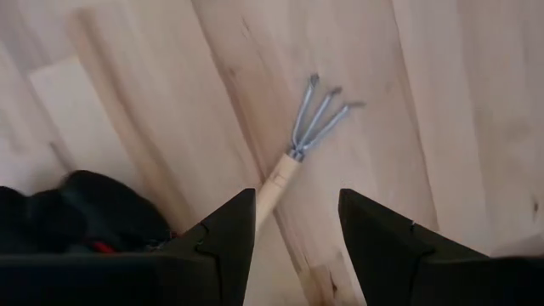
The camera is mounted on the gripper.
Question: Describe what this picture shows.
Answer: A black gripper is over a pale surface where a small three-pronged tool lies, with a dark item off to the left.

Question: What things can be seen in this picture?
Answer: A small three-pronged hand rake, a dark object with a bit of red, a wooden surface and two black gripper fingers.

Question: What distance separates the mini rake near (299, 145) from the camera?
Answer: 22.1 centimetres

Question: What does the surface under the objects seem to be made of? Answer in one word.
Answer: Wood

